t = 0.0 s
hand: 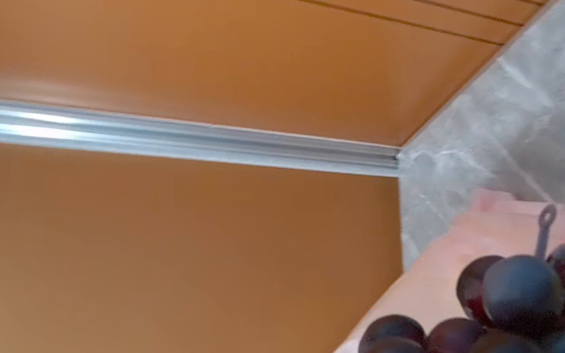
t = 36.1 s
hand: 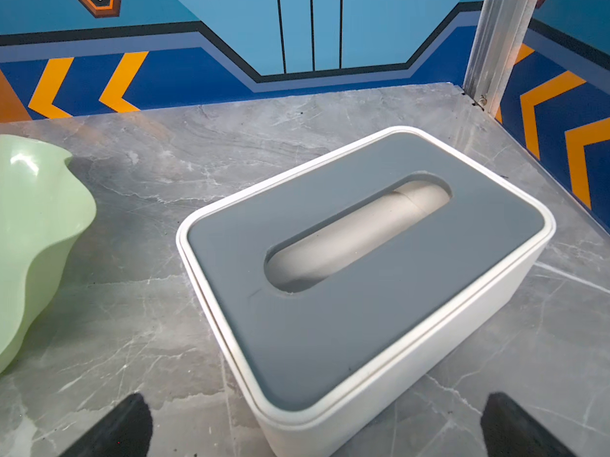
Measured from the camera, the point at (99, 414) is 18 cm away.
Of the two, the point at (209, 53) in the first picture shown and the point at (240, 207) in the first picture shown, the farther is the point at (240, 207) in the first picture shown.
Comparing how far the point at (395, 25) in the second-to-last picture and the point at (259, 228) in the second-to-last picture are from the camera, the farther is the point at (259, 228) in the second-to-last picture.
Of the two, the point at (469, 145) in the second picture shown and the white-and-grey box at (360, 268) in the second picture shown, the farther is the point at (469, 145) in the second picture shown.
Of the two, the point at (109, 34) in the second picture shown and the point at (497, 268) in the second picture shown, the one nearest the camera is the point at (497, 268) in the second picture shown.
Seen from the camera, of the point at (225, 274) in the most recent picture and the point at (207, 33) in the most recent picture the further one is the point at (207, 33) in the most recent picture.
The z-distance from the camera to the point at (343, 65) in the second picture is 42 cm.
